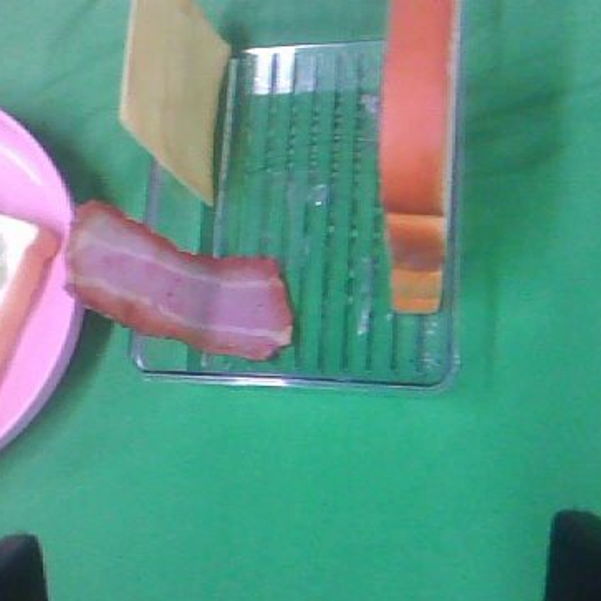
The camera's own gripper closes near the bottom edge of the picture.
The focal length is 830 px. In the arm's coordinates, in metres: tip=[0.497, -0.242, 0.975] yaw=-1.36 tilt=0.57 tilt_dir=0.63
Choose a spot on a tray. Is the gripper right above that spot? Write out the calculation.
Tray: at (298, 199)
Where the gripper would land: (408, 525)
Offset right in the image ≈ -0.050 m
Offset up in the image ≈ 0.150 m
Image right, in the arm's axes = (cos(yaw), sin(yaw)) = (cos(-1.36), sin(-1.36)) = (0.209, -0.978)
Image up, in the arm's axes = (-sin(yaw), cos(yaw)) = (0.978, 0.209)
Move = offset right × image right + offset up × image up = -0.050 × (0.209, -0.978) + 0.150 × (0.978, 0.209) = (0.136, 0.080) m
New position = tip + move = (0.497, -0.242) + (0.136, 0.080) = (0.633, -0.162) m
Length of the move = √(0.136² + 0.080²) = 0.158 m
Lined up (within 0.02 m)? 0.158 ≥ 0.02, so no
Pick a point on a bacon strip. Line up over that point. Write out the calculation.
Bacon strip: at (224, 305)
Where the gripper would land: (408, 525)
Offset right in the image ≈ -0.080 m
Offset up in the image ≈ 0.097 m
Image right, in the arm's axes = (cos(yaw), sin(yaw)) = (cos(-1.36), sin(-1.36)) = (0.209, -0.978)
Image up, in the arm's axes = (-sin(yaw), cos(yaw)) = (0.978, 0.209)
Move = offset right × image right + offset up × image up = -0.080 × (0.209, -0.978) + 0.097 × (0.978, 0.209) = (0.078, 0.099) m
New position = tip + move = (0.497, -0.242) + (0.078, 0.099) = (0.575, -0.143) m
Length of the move = √(0.078² + 0.099²) = 0.126 m
Already lined up (within 0.02 m)? 0.126 ≥ 0.02, so no
